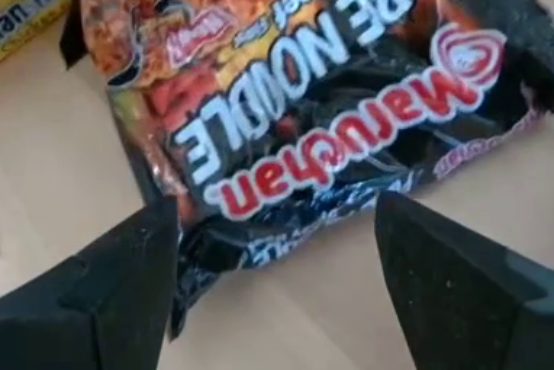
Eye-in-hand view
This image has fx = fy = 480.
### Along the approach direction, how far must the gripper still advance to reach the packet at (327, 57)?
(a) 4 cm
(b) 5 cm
(a)

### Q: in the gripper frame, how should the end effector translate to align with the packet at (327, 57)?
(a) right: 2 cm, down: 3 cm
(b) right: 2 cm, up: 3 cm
(b)

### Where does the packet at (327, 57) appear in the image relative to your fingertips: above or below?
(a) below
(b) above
(b)

